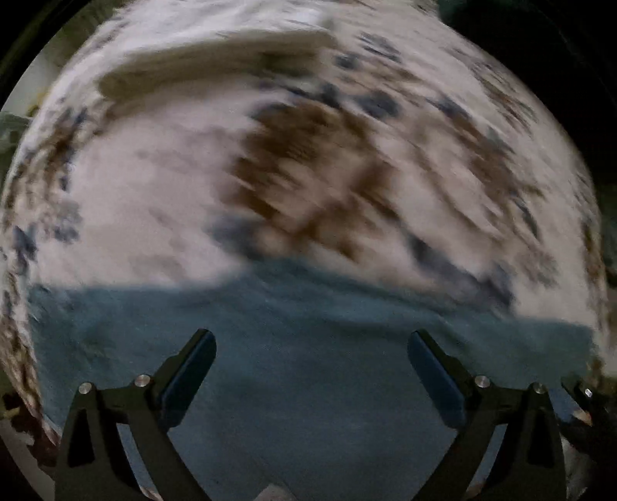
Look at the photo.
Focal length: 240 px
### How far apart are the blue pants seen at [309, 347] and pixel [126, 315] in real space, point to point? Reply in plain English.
The 3D distance between the blue pants seen at [309, 347] and pixel [126, 315] comes to 151 millimeters.

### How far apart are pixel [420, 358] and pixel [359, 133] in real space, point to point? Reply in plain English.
The 3D distance between pixel [420, 358] and pixel [359, 133] comes to 174 millimeters.

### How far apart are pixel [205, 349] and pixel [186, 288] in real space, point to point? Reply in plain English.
The 3D distance between pixel [205, 349] and pixel [186, 288] comes to 79 millimeters.

